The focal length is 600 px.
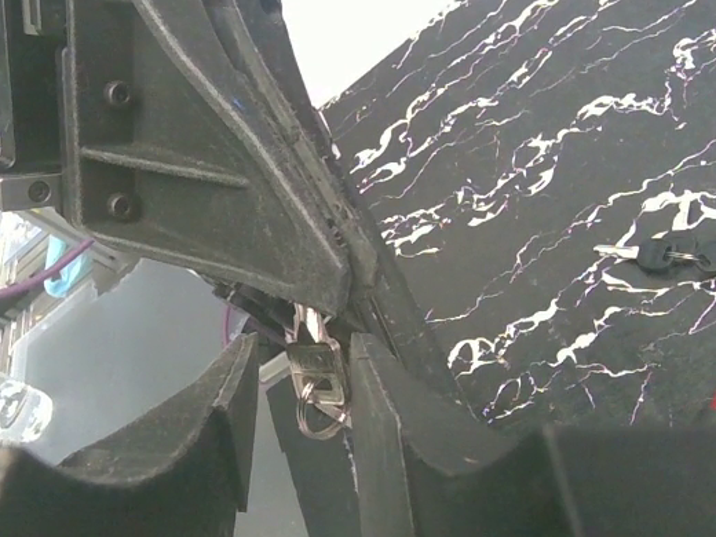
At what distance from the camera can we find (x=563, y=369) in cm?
40.7

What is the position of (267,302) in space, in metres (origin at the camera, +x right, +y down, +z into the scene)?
(-0.068, 0.025, 0.441)

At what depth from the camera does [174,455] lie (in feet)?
0.229

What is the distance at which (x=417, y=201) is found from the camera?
0.548m

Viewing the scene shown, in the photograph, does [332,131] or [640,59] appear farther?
[332,131]

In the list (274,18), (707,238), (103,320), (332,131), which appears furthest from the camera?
(103,320)

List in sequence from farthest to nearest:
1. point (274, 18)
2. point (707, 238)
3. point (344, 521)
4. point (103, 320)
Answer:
point (103, 320) > point (344, 521) > point (707, 238) > point (274, 18)

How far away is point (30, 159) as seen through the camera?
15.3cm

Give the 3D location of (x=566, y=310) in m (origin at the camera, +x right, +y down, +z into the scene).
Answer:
(0.143, 0.029, 0.425)

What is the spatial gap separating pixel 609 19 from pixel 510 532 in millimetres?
573

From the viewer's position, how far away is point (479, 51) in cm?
59.6

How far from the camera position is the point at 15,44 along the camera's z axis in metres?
0.143

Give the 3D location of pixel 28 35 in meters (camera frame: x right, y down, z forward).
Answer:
(-0.084, -0.059, 0.144)

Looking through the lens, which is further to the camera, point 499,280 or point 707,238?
point 499,280

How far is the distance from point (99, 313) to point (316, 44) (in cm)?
43.8

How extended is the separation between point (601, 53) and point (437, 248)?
0.213 m

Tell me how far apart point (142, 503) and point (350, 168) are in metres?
0.586

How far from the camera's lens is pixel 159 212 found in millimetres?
157

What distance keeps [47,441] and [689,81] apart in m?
0.750

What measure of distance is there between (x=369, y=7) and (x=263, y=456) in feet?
1.660

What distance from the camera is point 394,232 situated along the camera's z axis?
1.797 feet

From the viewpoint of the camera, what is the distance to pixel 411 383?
0.107m

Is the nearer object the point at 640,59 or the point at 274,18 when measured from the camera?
the point at 274,18
